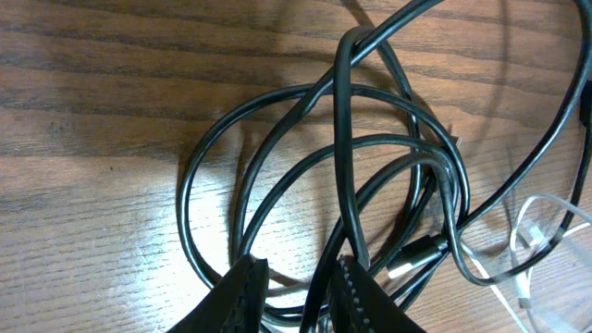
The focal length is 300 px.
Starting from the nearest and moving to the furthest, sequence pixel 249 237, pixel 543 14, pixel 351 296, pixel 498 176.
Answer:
pixel 351 296
pixel 249 237
pixel 543 14
pixel 498 176

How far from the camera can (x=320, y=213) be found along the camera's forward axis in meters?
0.15

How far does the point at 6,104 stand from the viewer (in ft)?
0.30

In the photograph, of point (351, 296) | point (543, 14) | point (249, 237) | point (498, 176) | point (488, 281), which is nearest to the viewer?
point (351, 296)

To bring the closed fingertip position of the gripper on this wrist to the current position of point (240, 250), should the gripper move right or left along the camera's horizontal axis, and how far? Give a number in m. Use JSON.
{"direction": "left", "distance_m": 0.024}

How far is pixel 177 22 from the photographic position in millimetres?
103

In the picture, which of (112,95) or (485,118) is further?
(485,118)

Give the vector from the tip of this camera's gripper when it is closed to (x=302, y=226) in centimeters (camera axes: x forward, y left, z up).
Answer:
(5.0, -0.3, 0.5)

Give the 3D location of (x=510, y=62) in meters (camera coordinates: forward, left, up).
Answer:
(0.162, -0.116, 0.057)

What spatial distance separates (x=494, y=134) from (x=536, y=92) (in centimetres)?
3.8

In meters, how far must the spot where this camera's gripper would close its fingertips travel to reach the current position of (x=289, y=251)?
0.05

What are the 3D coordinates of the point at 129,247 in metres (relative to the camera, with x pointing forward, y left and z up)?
(0.119, 0.068, -0.032)

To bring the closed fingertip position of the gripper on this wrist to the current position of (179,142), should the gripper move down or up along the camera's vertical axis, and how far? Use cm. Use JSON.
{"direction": "up", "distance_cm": 4.3}

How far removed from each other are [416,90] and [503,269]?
0.543 ft

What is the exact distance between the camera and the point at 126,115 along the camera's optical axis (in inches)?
4.15

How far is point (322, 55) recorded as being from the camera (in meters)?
0.12

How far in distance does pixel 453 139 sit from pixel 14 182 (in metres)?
0.19

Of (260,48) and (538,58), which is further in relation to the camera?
(538,58)

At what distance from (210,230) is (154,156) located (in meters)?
0.04

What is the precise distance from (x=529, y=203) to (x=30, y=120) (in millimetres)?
276

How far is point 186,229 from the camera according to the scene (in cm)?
12.3

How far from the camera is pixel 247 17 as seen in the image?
110 mm

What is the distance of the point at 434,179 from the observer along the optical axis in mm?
162

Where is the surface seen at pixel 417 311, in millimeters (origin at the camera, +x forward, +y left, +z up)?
(199, -80, -96)

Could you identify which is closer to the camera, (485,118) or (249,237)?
(249,237)

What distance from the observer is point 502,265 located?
219 mm

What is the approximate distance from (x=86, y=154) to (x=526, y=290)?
313 millimetres
